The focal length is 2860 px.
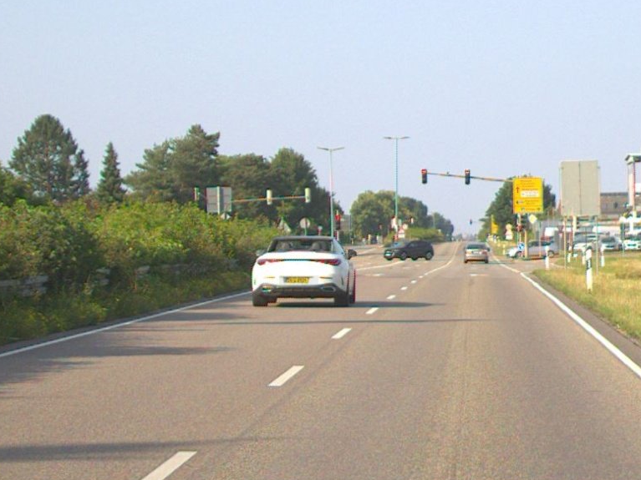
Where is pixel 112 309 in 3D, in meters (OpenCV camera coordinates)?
(-3.13, 1.04, 43.47)

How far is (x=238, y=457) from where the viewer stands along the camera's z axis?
18665 mm

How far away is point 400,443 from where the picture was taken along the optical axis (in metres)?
19.8

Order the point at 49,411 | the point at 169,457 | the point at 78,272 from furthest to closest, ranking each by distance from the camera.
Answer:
the point at 78,272 → the point at 49,411 → the point at 169,457

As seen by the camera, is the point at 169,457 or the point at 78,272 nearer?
the point at 169,457

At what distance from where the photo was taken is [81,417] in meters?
22.3

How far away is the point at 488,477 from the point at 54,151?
26339 millimetres

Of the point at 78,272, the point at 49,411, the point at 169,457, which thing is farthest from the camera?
the point at 78,272

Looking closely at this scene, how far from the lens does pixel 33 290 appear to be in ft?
134

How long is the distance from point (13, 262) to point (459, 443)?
18797 millimetres

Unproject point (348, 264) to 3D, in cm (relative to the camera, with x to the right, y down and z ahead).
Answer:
(53, 46, 5405)

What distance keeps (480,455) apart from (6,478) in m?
3.41

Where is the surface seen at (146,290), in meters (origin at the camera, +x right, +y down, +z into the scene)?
(-2.95, 0.86, 48.87)

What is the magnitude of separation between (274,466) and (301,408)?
5758 mm

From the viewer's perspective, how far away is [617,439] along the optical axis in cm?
2030

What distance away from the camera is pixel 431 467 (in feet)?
59.2

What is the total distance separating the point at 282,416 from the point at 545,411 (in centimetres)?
224

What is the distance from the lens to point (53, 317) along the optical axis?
127ft

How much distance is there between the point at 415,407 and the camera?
78.2 ft

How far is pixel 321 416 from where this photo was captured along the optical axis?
2266 cm

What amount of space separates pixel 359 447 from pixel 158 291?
30629 millimetres

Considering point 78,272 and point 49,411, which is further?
point 78,272
